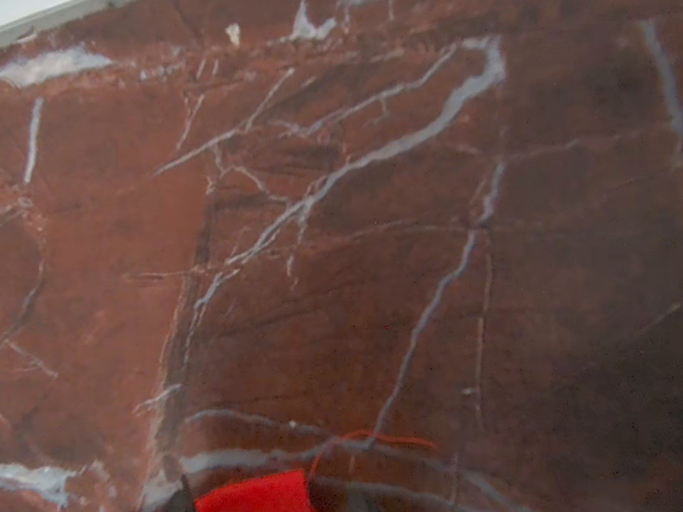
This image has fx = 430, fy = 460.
Where along the depth axis is the point at 460,409, counting from the camera? No need to be exact.
Answer: 10 cm
Please tell me the depth of the point at 261,65 as seen from the camera. No need to be exact.
Answer: 11 cm
How far does the point at 648,309 lie from the point of view of this shot? No need to be exact.
Answer: 10 cm
Camera-to-point at 292,380 range? No need to be exact.
Answer: 10 cm
Need depth of the point at 275,337 from the camera. No need to be exact.
Answer: 10 cm
Depth reading at the point at 349,63? No need to be exact.
Answer: 11 cm
